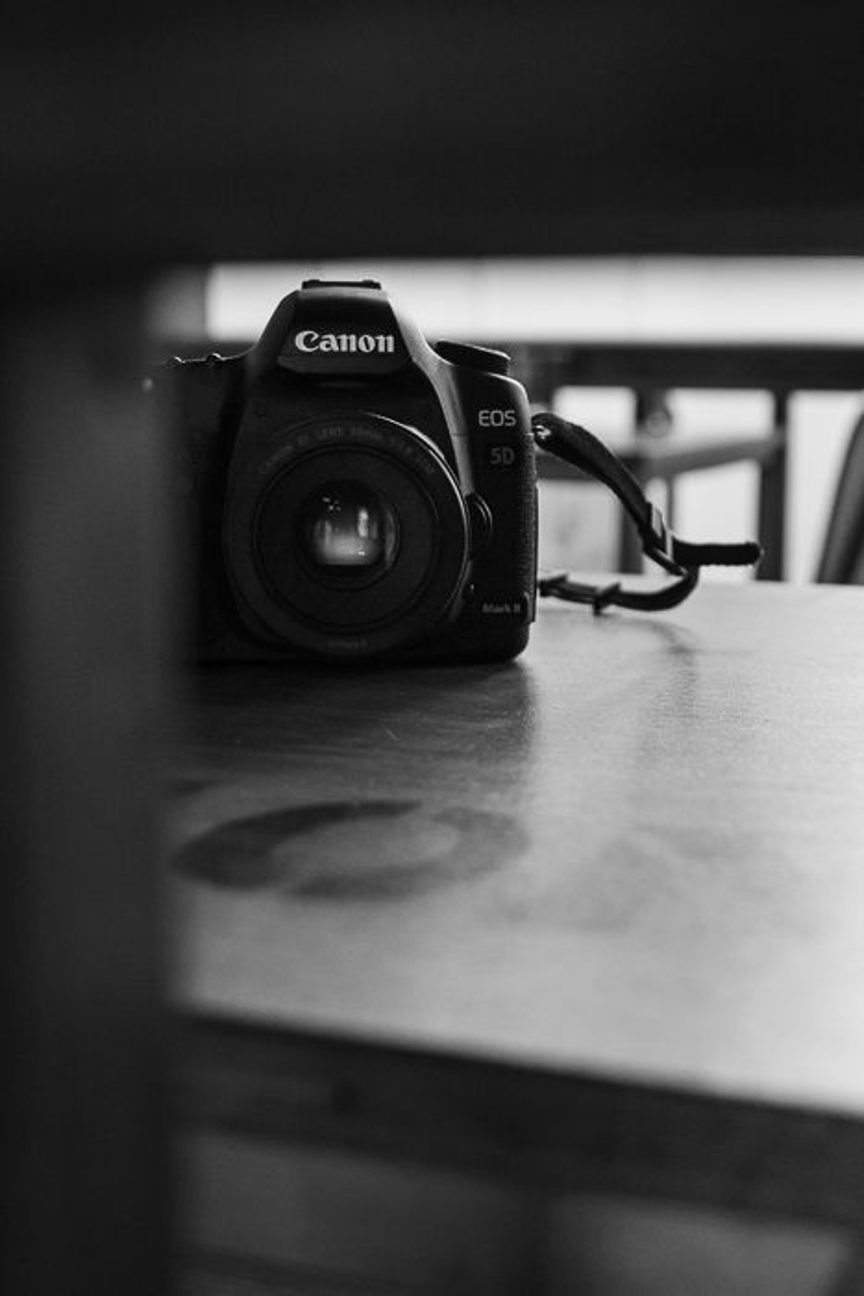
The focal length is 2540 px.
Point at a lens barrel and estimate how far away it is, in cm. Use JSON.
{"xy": [348, 535], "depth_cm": 71.3}
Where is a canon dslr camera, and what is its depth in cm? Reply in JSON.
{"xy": [356, 487], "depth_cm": 71.5}
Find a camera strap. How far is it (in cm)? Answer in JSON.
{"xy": [644, 521], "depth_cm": 82.3}
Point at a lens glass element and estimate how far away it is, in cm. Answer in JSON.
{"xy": [348, 526], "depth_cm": 71.3}
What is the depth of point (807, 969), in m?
0.48
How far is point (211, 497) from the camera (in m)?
0.73
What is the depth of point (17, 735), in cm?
36.2
